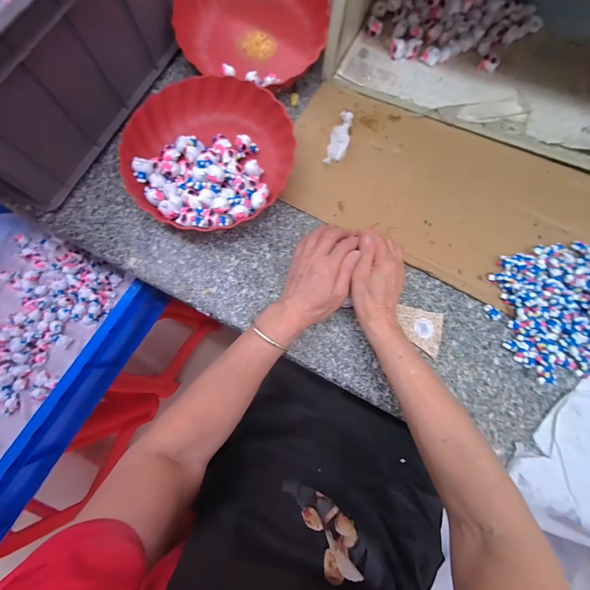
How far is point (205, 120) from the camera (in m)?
0.38
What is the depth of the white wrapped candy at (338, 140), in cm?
43.7
